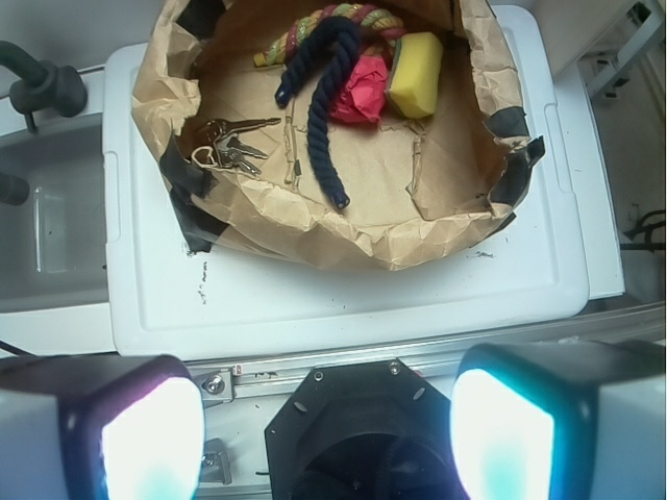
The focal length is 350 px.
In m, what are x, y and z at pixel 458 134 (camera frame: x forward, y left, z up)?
(0.283, -0.118, 0.101)

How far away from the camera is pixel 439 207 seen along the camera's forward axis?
11.21 inches

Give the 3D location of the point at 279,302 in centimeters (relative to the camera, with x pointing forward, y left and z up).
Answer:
(30.4, 3.3, -4.2)

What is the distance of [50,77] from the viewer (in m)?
0.297

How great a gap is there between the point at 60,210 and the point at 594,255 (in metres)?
0.527

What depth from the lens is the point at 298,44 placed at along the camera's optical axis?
27.3 cm

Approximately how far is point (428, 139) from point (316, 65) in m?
0.114

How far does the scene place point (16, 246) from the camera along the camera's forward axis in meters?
0.343

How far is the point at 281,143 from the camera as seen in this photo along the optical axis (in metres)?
0.295

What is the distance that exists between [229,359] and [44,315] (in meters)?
0.205

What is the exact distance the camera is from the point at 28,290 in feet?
1.110

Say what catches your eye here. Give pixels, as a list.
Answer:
- paper basket (312, 233)
- blue rope (320, 99)

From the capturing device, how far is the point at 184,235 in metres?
0.310

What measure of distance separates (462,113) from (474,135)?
0.022 m

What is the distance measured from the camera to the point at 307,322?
30.2cm
